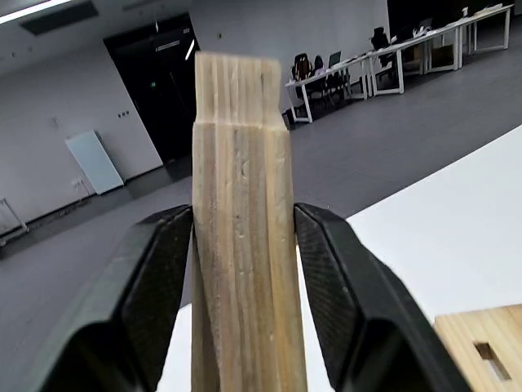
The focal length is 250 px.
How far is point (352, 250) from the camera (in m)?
0.063
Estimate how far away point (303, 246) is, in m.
0.086
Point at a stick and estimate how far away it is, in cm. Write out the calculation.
Pixel: (241, 195)
Edges: (195, 226), (292, 219)
Size in pixels = √((292 - 195)² + (226 - 219)²) = 97 px
Actual size ≈ 3.7 cm
Depth = focal length · actual size / size in pixels = 250 · 3.7 / 97 = 9.5 cm
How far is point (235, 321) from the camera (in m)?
0.089
